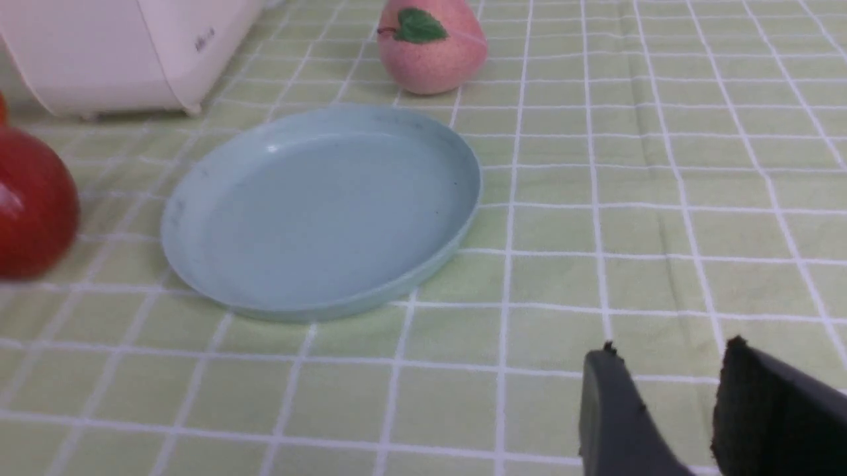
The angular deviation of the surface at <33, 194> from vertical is 22°.
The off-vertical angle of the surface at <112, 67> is 2°.
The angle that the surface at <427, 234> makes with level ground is 3°.
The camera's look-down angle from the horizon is 41°.
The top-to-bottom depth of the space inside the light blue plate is 0.6 in.
